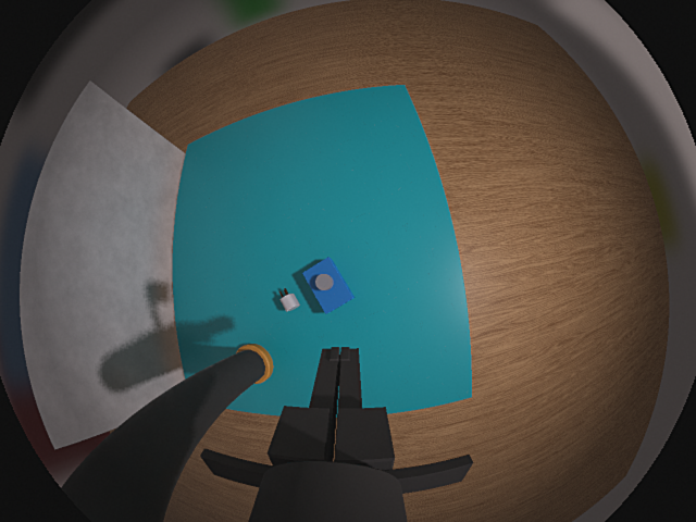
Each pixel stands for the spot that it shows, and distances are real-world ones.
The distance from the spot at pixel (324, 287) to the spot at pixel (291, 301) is 7.6 cm.
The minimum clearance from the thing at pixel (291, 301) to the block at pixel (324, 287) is 4.3 cm.
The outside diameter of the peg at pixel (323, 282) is 2.9 cm.
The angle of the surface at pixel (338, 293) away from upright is 90°.
